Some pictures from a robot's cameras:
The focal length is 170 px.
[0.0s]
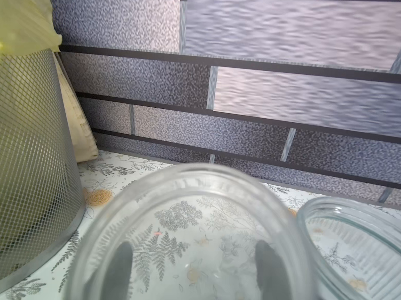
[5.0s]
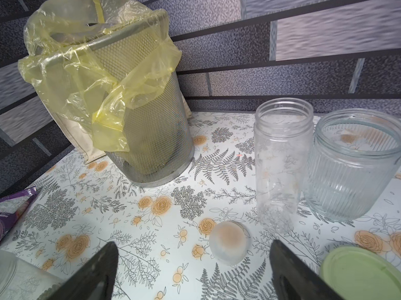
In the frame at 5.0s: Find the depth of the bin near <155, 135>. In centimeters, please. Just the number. 31.5
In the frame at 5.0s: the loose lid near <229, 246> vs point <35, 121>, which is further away point <35, 121>
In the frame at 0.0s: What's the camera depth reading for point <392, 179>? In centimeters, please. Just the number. 36.4
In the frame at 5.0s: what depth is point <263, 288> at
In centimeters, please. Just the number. 22.6
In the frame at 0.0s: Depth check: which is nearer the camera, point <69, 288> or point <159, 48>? point <69, 288>
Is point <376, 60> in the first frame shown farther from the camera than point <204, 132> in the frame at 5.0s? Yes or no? No.
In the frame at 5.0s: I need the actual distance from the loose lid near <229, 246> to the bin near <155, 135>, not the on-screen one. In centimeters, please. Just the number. 21.2
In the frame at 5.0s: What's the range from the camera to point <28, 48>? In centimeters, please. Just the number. 27.6
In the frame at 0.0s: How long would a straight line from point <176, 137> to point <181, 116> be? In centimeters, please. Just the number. 5.1
